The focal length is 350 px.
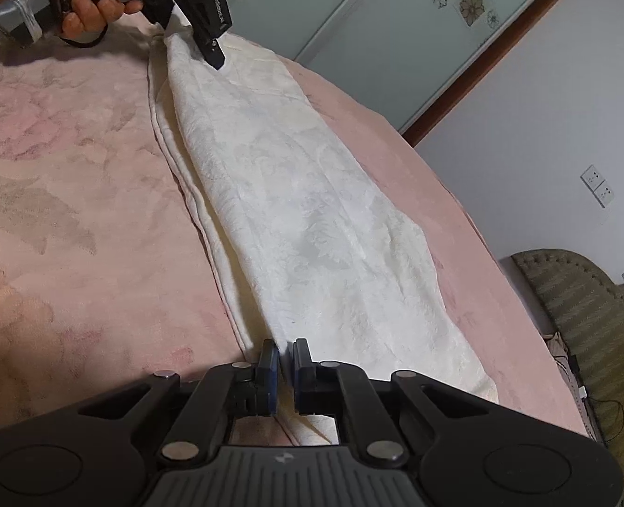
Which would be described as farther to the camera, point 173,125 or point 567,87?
point 567,87

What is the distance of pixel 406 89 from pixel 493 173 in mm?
573

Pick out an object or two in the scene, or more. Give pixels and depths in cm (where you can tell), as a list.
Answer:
- pink blanket (31, 187): 12.2 cm
- olive ribbed sofa (604, 318)

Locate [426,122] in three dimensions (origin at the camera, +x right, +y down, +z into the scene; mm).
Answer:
(598, -682, 1664)

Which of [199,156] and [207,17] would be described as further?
[207,17]

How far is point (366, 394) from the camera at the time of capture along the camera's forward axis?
0.080 m

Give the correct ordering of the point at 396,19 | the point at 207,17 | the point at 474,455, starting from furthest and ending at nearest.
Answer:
1. the point at 396,19
2. the point at 207,17
3. the point at 474,455

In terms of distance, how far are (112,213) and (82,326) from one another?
62 mm

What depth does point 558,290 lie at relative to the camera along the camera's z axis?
4.143 ft

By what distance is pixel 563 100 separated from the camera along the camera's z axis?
1.248m

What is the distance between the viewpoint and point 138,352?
4.62 inches

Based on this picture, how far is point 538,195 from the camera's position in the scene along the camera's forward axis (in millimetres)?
1374

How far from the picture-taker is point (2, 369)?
0.252ft

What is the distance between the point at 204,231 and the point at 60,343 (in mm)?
96

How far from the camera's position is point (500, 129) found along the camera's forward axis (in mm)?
1475

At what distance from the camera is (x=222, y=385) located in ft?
0.272

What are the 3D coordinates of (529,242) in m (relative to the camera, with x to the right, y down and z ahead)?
(1.008, -0.064, 1.398)

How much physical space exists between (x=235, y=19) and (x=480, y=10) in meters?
1.094
